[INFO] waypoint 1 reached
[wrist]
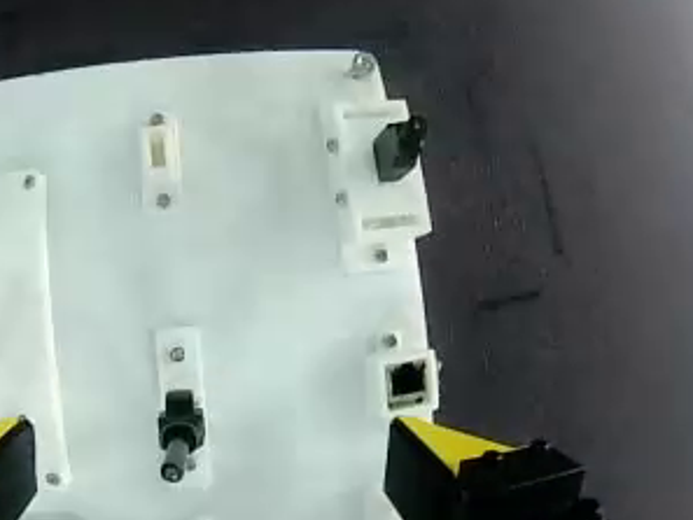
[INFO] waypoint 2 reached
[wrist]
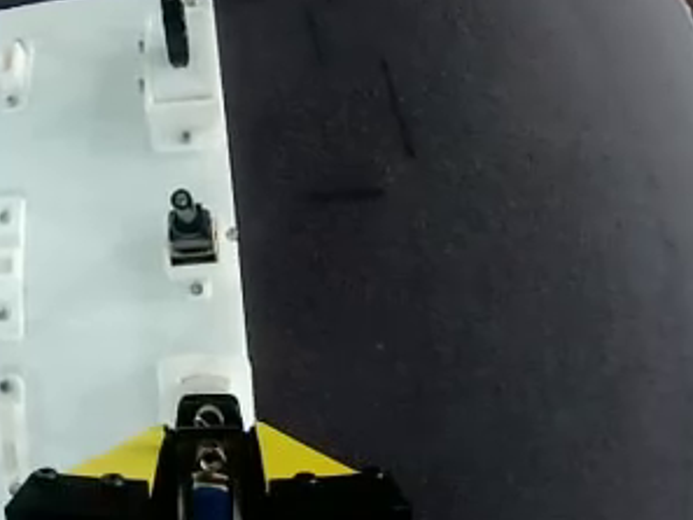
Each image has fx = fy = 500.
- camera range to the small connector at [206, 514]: 9 cm.
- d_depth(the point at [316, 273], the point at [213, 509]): 12 cm.
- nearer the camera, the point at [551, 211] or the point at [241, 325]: The point at [241, 325].
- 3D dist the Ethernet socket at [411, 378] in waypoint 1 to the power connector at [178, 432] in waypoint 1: 8 cm.
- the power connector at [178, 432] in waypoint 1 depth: 12 cm.
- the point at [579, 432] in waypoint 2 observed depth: 22 cm.
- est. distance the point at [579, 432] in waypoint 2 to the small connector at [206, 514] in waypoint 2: 21 cm.
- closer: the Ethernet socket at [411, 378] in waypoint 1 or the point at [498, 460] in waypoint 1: The point at [498, 460] in waypoint 1.
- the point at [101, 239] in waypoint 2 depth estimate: 17 cm.
